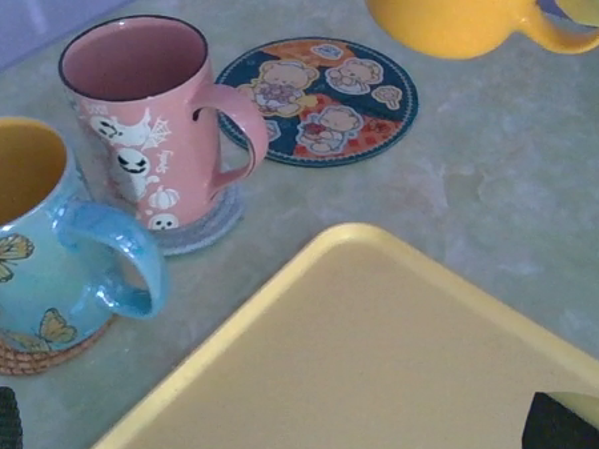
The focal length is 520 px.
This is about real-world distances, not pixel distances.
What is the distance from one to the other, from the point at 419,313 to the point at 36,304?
22.2 centimetres

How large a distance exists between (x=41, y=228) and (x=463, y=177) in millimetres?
304

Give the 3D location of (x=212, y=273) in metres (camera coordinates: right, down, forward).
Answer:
(-0.059, 0.033, 0.351)

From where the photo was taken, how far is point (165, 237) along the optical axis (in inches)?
14.19

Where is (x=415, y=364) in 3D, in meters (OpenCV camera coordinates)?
(0.067, 0.081, 0.310)

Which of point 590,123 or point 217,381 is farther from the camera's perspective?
point 590,123

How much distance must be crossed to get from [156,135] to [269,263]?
11.8 centimetres

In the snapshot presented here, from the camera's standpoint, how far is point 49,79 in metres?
0.485

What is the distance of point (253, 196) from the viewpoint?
395 millimetres

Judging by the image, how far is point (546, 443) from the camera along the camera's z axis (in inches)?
3.58

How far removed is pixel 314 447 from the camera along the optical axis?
27.9 centimetres

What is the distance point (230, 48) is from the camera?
519mm

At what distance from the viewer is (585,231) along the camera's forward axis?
0.379 m

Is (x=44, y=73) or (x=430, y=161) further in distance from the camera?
(x=44, y=73)

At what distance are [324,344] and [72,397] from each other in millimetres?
151

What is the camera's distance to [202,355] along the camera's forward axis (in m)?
0.303

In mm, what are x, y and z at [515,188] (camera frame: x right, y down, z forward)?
(162, -27, 404)

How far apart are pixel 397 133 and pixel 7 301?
31.4 cm

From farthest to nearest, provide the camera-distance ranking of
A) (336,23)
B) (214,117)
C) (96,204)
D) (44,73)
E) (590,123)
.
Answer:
(336,23) > (44,73) > (590,123) > (214,117) > (96,204)

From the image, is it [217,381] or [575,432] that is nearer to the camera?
[575,432]

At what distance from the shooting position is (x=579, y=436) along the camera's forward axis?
3.22 inches

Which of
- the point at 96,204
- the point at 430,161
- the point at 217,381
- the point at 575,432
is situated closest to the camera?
the point at 575,432

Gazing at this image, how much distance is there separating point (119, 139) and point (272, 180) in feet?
0.466
